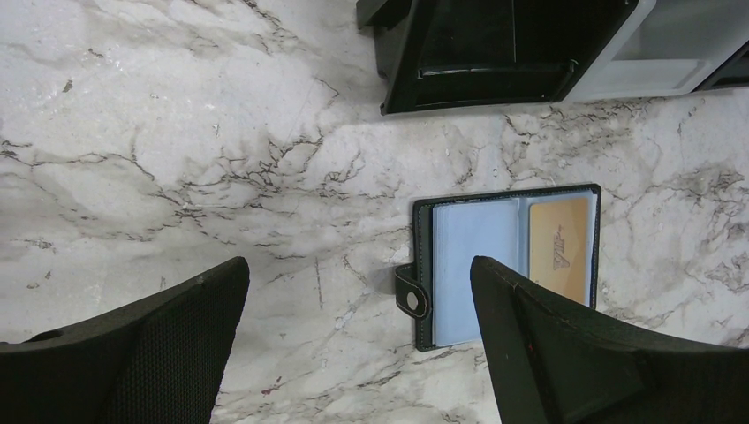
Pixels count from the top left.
> how far forward must the claw go to be level with the card holder located at 430,205
About 8.0 centimetres.
> Is the card holder located at 430,205 sitting left or right of the fingertips?
Right.
> Do we move right or left to line up with the gold credit card located at 557,265?
Right.
> Tool tip moves 9 centimetres along its heading. Still short of the gold credit card located at 557,265 afterwards?
Nope.
